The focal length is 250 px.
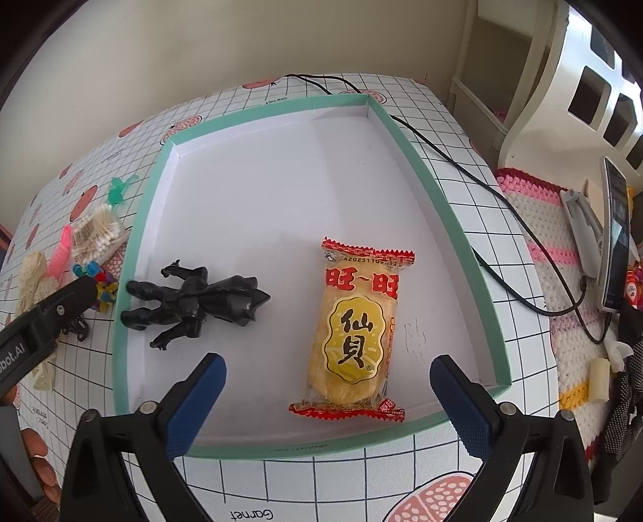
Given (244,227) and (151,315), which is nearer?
(151,315)

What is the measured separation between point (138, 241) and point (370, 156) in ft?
0.69

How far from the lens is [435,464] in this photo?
107mm

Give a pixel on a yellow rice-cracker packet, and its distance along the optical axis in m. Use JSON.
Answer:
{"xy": [353, 329], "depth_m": 0.115}

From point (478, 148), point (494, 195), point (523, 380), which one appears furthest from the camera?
point (478, 148)

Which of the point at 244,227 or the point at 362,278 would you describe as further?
the point at 244,227

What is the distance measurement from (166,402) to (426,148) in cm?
27.9

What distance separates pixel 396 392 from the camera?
0.13 metres

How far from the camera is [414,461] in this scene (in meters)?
0.11

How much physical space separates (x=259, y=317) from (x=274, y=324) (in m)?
0.01

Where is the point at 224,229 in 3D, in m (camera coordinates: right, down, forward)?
(-0.077, -0.041, 0.175)

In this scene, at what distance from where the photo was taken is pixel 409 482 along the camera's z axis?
104 mm

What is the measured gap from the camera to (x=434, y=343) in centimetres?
13.6

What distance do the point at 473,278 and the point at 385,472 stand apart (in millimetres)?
125

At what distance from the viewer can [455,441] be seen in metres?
0.11

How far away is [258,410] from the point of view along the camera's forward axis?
125 mm

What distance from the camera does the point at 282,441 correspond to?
11.7cm

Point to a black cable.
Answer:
(462, 168)

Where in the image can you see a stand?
(584, 234)

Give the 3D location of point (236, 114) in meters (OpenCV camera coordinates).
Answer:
(-0.096, -0.180, 0.207)
